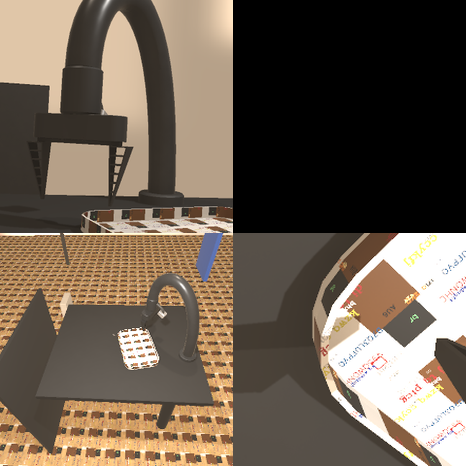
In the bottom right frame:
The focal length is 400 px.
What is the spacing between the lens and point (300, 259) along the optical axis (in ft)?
0.476

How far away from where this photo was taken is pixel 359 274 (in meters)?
0.130

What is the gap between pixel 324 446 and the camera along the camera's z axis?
19.5cm

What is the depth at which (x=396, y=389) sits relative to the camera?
0.182 metres

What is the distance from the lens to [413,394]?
0.185m
